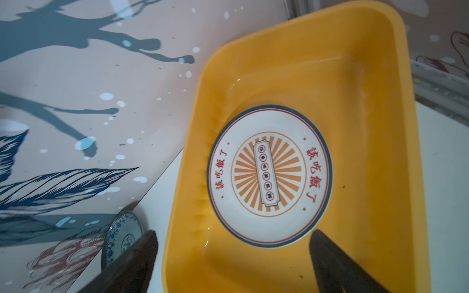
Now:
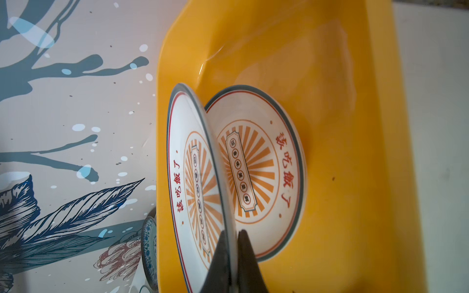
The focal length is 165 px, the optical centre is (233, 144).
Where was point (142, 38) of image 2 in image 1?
[197, 42]
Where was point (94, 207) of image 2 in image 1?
[72, 186]
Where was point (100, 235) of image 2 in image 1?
[58, 224]
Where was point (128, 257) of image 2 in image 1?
[74, 259]
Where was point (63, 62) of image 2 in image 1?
[128, 35]
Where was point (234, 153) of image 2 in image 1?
[262, 157]
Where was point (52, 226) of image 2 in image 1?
[10, 199]
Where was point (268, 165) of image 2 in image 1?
[295, 170]
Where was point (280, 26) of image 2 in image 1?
[315, 75]
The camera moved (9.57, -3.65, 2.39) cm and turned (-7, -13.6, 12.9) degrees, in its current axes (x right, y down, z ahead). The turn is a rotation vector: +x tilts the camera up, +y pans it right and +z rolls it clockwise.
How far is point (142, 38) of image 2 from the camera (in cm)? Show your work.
In image 1: (197, 42)
Lens distortion: small, but non-square pixels can throw off triangulation
Estimated depth ≈ 22.8 cm
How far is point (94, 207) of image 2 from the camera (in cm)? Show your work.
In image 1: (72, 186)
Lens distortion: small
Without the rotation = (72, 186) rotated by (7, 13.6, -12.9) degrees = (146, 184)
Parallax in x = 146 - 94 = 52 px
Pixels from centre = 146 - 233 = -87 px
Depth = (focal length × move right - pixels from centre × move ahead) / parallax = (165 × 9.57 - (-87) × 2.39) / 52 = (1579.05 - (-207.93)) / 52 = 1786.98 / 52 = 34.4 cm
